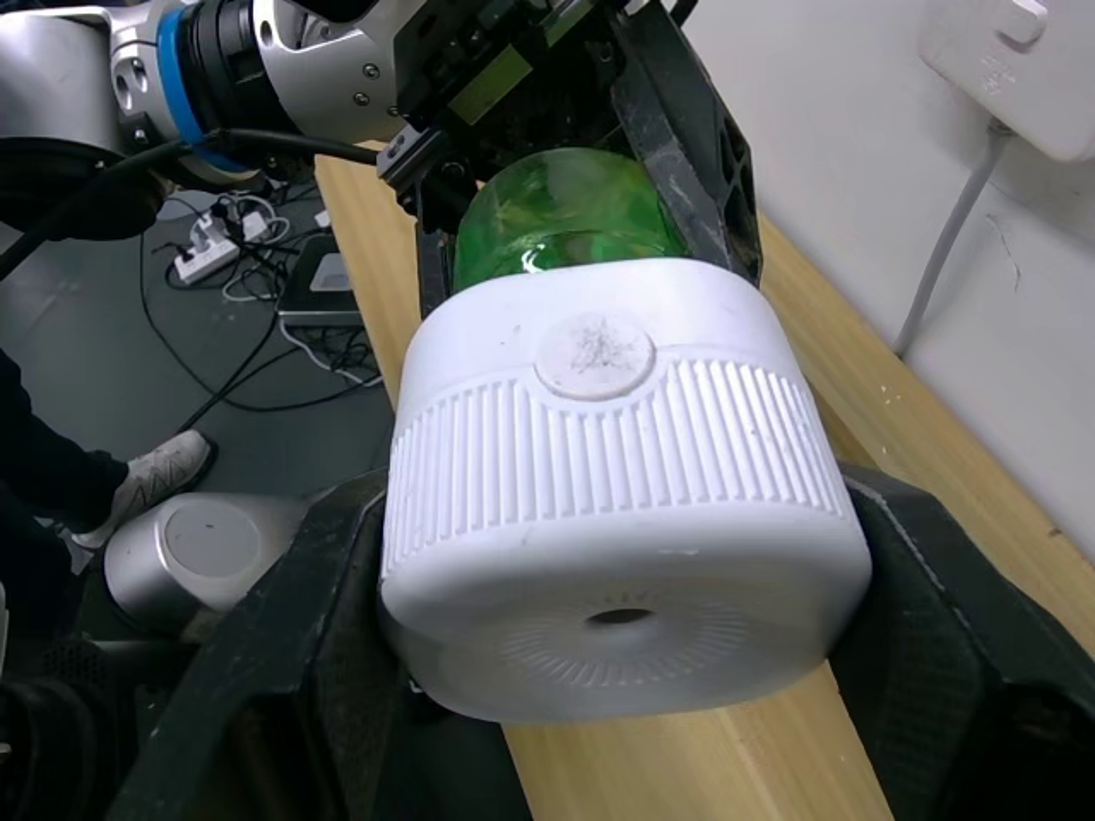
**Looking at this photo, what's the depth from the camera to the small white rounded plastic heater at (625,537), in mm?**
About 60 mm from the camera.

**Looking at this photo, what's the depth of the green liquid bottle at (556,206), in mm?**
About 105 mm from the camera.

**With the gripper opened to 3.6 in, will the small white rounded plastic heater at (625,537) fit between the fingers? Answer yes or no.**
Yes.

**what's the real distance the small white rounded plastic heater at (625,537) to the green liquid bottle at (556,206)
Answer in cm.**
Best guess: 6.3 cm.

